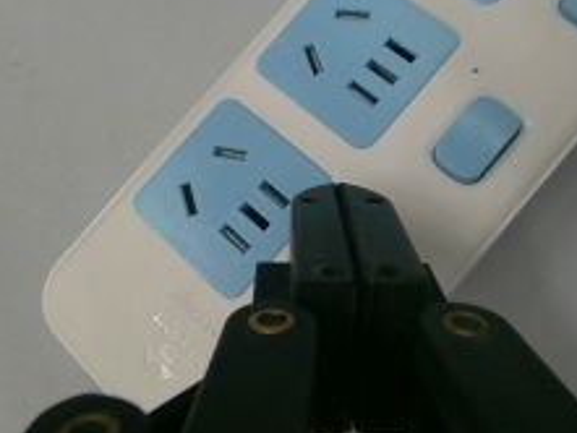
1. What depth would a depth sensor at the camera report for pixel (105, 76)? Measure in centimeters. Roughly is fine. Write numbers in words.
Seventeen centimetres.
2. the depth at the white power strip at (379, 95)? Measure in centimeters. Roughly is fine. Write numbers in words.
Twelve centimetres.
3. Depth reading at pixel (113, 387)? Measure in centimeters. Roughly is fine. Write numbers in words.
Twelve centimetres.
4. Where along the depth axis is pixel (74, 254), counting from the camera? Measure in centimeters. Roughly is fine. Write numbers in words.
Thirteen centimetres.
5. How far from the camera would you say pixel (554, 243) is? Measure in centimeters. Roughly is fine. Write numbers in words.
Fourteen centimetres.
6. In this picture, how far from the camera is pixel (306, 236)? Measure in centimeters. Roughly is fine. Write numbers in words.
Nine centimetres.
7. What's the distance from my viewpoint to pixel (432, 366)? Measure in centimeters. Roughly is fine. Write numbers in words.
Seven centimetres.
